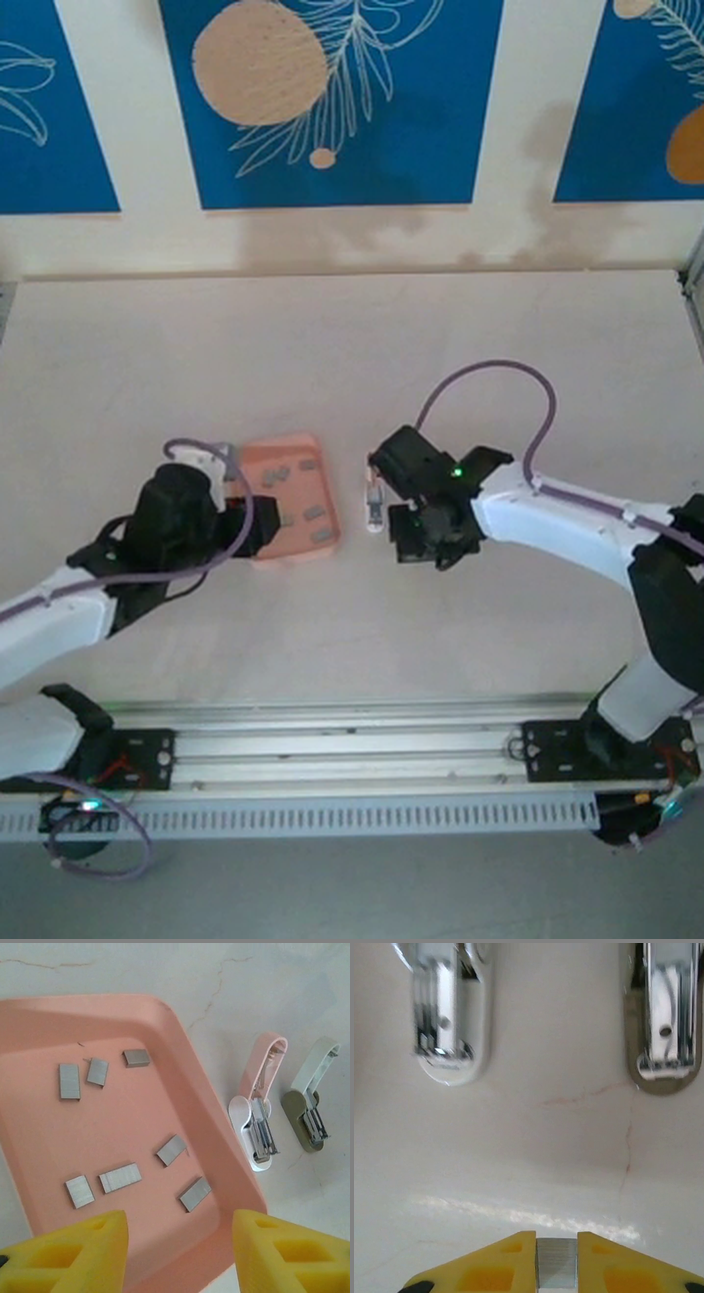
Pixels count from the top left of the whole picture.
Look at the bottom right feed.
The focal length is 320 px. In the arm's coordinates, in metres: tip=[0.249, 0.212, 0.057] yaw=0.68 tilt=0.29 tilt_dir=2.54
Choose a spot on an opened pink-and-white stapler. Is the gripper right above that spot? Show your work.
Opened pink-and-white stapler: pixel (450, 1019)
Where the gripper would land: (558, 1248)
Offset right in the image: about -0.041 m
Offset up in the image: about 0.070 m
Image right, in the arm's axes = (cos(yaw), sin(yaw)) = (cos(0.68), sin(0.68)) = (0.778, 0.629)
Image up, in the arm's axes = (-sin(yaw), cos(yaw)) = (-0.629, 0.778)
Move = offset right * image right + offset up * image up = -0.041 * (0.778, 0.629) + 0.070 * (-0.629, 0.778) = (-0.076, 0.029) m
Target = tip + move = (0.249, 0.212) + (-0.076, 0.029) = (0.173, 0.241) m
Length of the move = sqrt((-0.076)^2 + 0.029^2) = 0.081 m
Lined up (within 0.02 m)? 0.081 >= 0.02, so no
